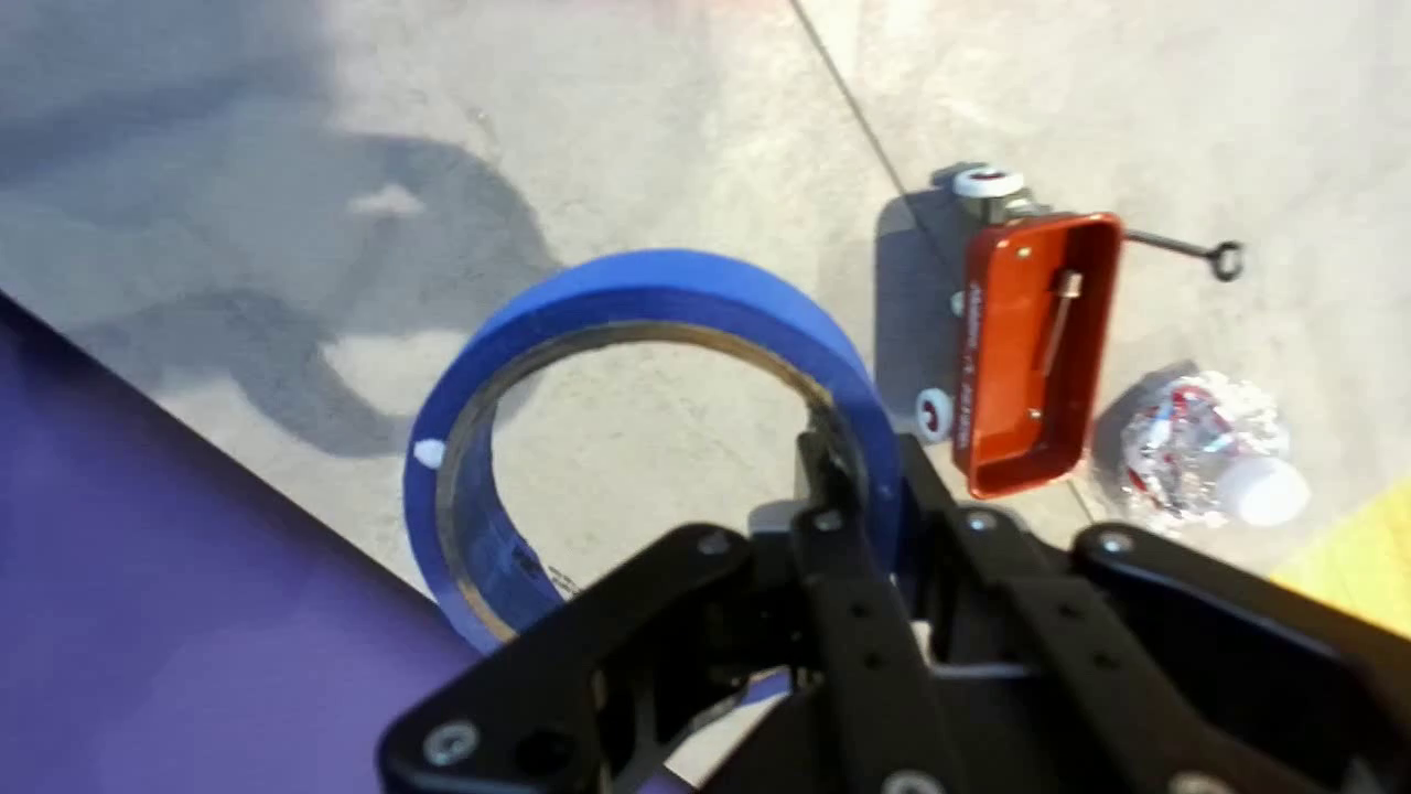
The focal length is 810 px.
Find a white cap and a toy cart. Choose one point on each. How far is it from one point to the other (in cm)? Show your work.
White cap: pixel (1266, 492), depth ~ 31.4 cm
Toy cart: pixel (1041, 353), depth ~ 29.3 cm
Gap across the image ~ 11.0 cm
Depth gap = 31.4 - 29.3 = 2.1 cm
Straight-line distance = sqrt(gap across the image**2 + depth gap**2) = sqrt(11.0**2 + 2.1**2) = 11.2 cm
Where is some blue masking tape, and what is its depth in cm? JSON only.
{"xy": [660, 271], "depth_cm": 14.0}
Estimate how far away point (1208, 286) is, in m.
0.33
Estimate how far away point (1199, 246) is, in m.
0.32
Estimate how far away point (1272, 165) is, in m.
0.31
